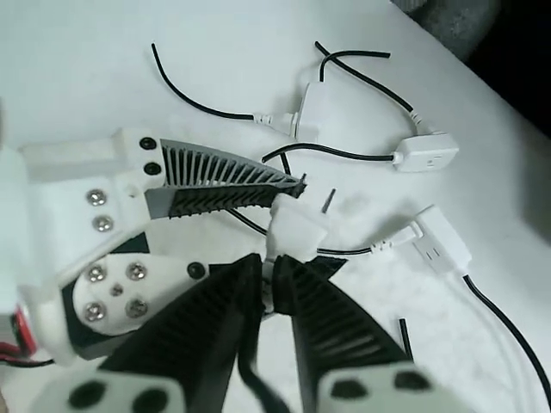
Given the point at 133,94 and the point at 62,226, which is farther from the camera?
the point at 133,94

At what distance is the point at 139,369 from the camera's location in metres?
0.080

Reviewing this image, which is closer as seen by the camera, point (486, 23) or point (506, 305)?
point (506, 305)

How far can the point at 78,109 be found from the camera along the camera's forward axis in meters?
0.316

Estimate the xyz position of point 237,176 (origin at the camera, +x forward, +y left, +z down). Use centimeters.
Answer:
(16.3, 1.4, -1.0)

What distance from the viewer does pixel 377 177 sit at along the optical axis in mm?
335

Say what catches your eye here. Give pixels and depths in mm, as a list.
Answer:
- prongs [327,200]: 314 mm
- plug [297,225]: 144 mm

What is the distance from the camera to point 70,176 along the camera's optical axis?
0.353 feet

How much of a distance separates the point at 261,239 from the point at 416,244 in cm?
12.3

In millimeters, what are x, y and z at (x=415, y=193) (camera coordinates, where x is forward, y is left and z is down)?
(334, -123, -7)

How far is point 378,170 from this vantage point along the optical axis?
33.8cm

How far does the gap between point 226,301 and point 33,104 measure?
291mm

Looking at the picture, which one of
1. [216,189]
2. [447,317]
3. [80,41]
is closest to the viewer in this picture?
[216,189]

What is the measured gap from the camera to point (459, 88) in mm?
402

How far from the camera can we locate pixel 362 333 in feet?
0.303

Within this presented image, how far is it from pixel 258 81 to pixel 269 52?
0.128 ft

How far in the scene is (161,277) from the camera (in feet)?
0.378

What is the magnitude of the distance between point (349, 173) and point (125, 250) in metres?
0.246
